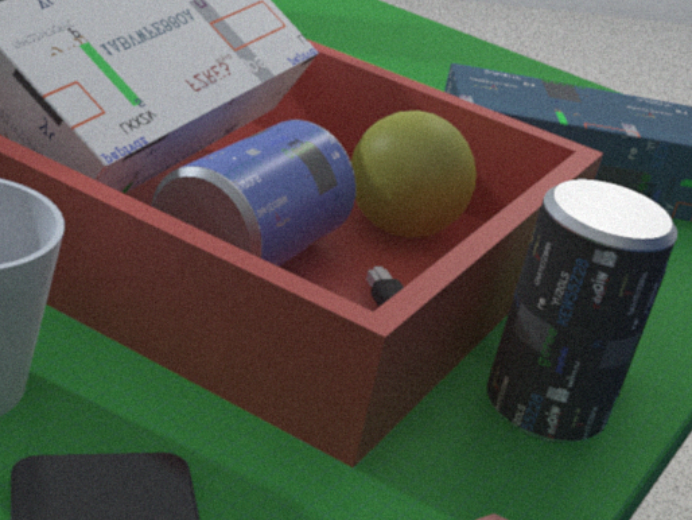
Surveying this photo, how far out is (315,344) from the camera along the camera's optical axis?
1.691ft

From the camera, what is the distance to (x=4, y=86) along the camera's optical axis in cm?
59.6

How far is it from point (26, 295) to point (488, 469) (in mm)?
232

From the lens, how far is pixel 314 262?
27.01 inches

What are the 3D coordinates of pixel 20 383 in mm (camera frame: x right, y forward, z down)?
(-148, 518, 56)

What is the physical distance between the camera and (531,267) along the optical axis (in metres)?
0.55

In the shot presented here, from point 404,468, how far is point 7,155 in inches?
9.97

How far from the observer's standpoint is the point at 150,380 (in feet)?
1.84

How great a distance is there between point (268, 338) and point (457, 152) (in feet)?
0.73

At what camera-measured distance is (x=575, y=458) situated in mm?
569

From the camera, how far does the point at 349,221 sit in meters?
0.74

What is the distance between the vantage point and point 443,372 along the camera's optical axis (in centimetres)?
60.4

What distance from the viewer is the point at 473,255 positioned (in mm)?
576

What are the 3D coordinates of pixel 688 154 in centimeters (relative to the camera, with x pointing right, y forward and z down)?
(25.1, 82.4, -7.7)

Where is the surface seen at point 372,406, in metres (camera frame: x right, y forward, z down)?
(0.012, 0.518, 0.067)
